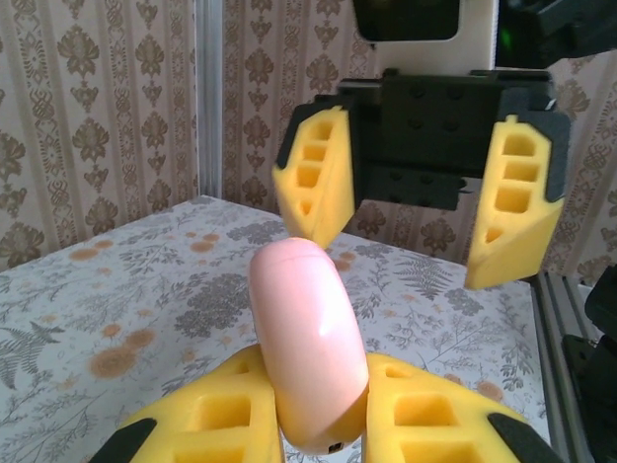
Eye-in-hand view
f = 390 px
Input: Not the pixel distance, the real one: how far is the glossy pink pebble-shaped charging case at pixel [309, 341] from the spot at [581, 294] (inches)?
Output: About 28.7 in.
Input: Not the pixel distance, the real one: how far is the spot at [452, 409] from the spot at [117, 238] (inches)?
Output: About 27.6 in.
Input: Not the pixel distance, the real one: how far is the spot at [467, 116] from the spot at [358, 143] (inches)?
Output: About 2.0 in.
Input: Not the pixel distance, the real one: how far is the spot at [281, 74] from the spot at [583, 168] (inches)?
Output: About 22.6 in.
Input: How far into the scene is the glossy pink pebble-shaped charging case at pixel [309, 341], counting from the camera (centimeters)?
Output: Depth: 6.9 cm.
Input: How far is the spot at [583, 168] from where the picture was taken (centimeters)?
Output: Maybe 61.9 cm.
